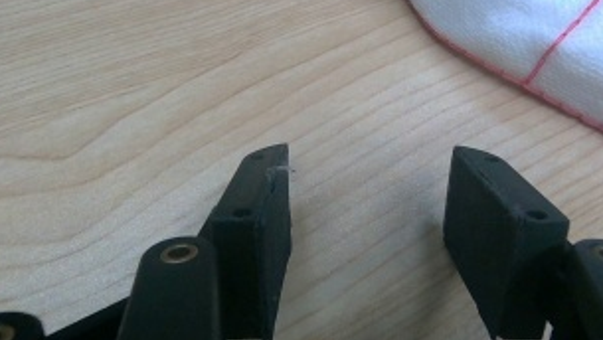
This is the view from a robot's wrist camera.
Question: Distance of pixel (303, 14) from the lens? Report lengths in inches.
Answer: Approx. 5.9 inches

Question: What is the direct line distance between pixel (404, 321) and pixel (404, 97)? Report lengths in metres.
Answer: Approx. 0.066 metres

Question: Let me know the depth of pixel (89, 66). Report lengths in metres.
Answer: Approx. 0.142 metres

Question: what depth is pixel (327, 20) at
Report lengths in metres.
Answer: Approx. 0.147 metres

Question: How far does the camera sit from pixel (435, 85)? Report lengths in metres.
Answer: Approx. 0.131 metres

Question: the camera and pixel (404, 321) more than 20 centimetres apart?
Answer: No

